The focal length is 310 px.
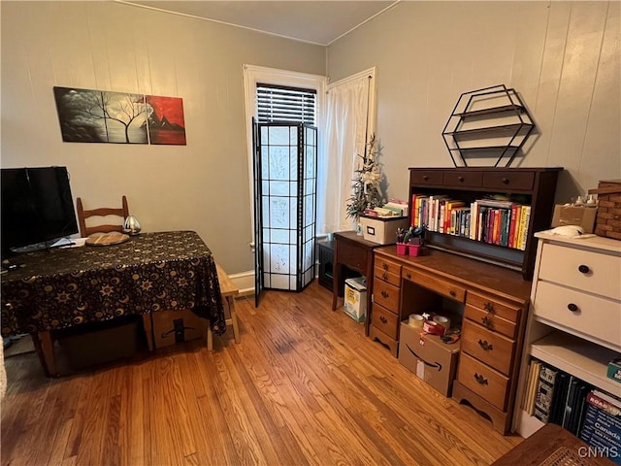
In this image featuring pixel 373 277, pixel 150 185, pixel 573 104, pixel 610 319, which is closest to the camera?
pixel 610 319

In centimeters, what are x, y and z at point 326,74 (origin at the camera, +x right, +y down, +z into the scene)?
(18, -174, 343)

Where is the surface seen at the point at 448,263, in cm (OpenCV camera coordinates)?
(89, 20, 200)

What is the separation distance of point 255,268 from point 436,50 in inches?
90.0

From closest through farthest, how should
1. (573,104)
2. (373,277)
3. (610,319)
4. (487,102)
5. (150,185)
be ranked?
(610,319), (573,104), (487,102), (373,277), (150,185)

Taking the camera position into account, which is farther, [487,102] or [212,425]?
[487,102]

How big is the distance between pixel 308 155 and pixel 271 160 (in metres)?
0.39

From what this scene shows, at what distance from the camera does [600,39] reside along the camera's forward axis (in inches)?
59.1

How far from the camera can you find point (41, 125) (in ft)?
7.80

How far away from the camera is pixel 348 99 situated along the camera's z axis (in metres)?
3.10

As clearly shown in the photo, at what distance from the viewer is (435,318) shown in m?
2.12

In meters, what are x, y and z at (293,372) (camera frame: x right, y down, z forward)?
(-0.11, 0.94, 2.12)

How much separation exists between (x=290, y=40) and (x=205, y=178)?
1.65 m

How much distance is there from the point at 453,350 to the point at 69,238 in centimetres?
295

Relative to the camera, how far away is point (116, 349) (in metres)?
2.15

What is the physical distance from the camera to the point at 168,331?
7.70 feet

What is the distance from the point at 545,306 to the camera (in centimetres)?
143

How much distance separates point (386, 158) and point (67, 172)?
8.62 ft

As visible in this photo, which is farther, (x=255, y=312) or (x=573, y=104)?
(x=255, y=312)

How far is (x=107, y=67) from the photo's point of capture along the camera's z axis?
250 centimetres

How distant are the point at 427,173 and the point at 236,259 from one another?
2.10 meters

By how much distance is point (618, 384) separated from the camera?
1.26 m

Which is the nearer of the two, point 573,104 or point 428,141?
point 573,104
